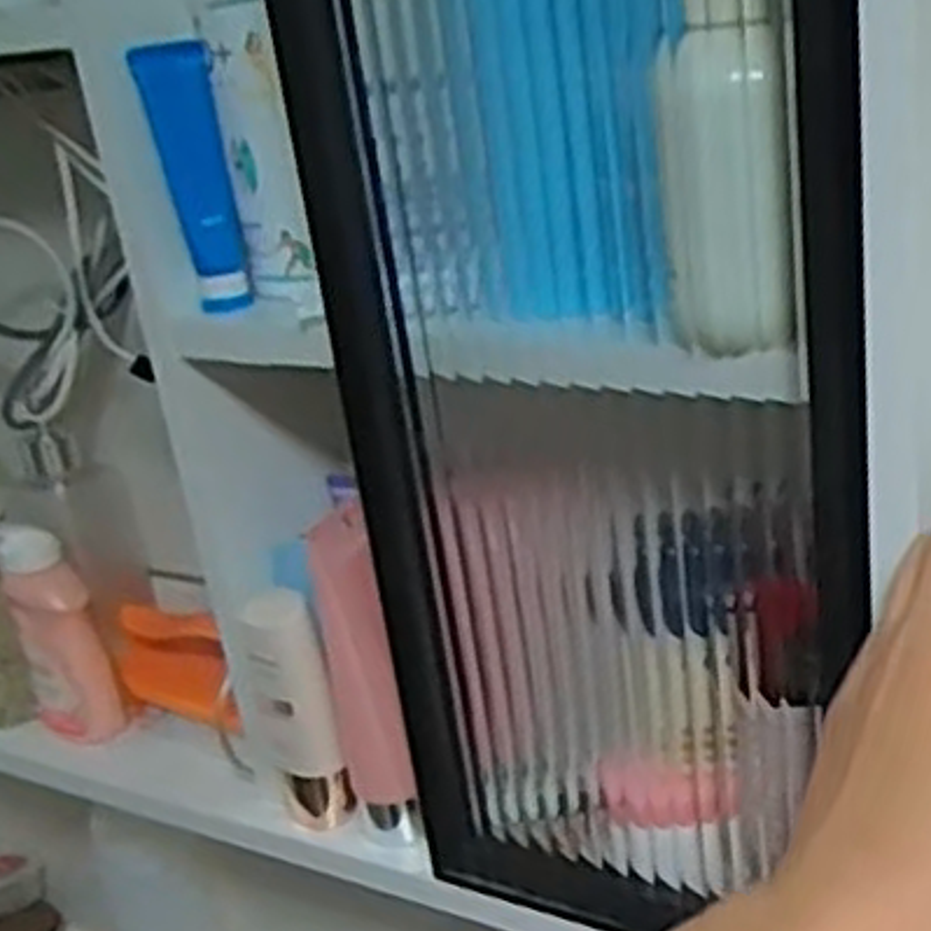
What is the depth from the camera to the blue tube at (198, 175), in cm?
54.4
